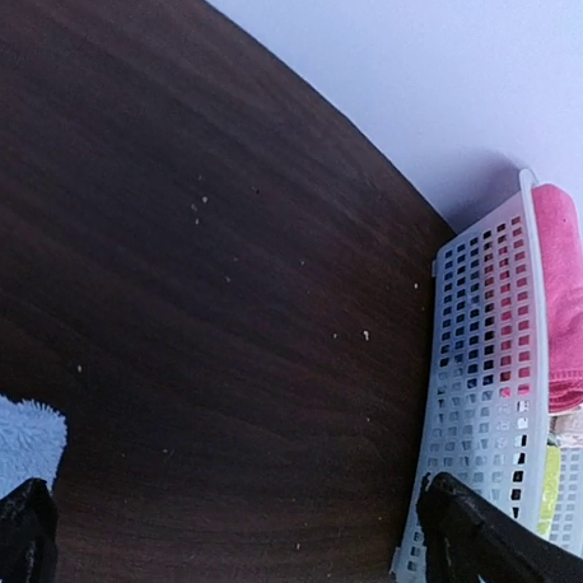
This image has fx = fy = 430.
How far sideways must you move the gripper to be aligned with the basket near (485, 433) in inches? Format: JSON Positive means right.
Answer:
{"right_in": 6}
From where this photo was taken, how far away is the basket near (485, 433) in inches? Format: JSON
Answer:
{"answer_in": 9}
